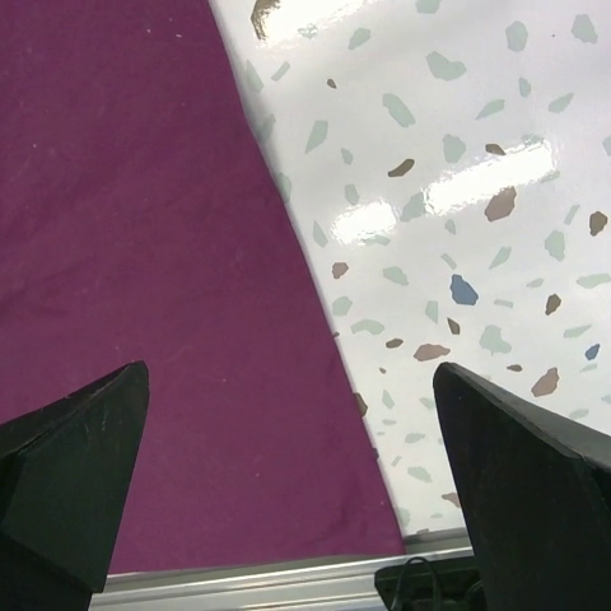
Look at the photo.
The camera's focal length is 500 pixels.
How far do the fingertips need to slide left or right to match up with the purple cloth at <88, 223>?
12.0 centimetres left

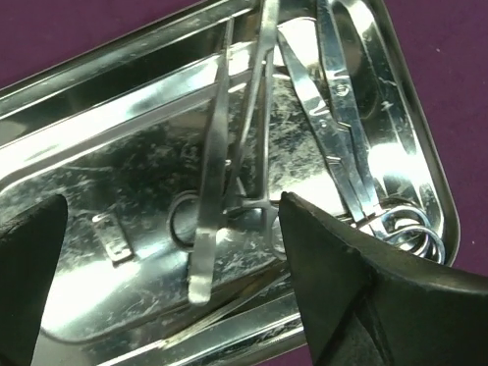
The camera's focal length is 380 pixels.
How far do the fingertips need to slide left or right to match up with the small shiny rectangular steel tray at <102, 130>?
3.4 centimetres left

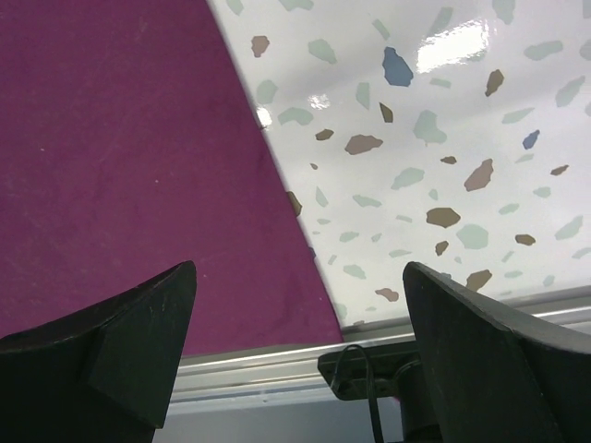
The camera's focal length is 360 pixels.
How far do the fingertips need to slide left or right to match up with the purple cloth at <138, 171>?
10.6 centimetres left

